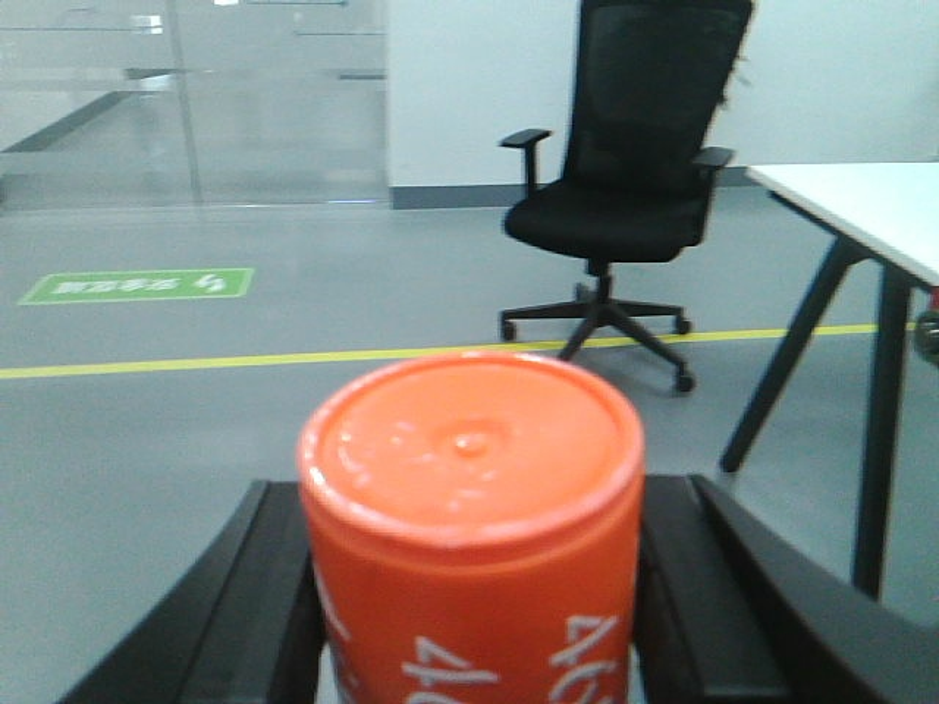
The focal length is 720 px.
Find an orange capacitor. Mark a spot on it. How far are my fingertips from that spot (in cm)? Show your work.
Where the fingertips would meet: at (469, 508), depth ~ 12.0 cm
Orange capacitor: at (473, 499), depth ~ 8.2 cm
Forward = object depth - fingertip depth = 8.2 - 12.0 = -3.8 cm
Right of the fingertips ~ 0.0 cm
Down from the fingertips ~ -1.1 cm
Total distance = sqrt(forward**2 + right**2 + down**2) = sqrt((-3.8)**2 + 0.0**2 + (-1.1)**2) = 4.0 cm
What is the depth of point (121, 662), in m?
0.08
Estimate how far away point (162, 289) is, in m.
2.74
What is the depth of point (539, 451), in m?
0.09
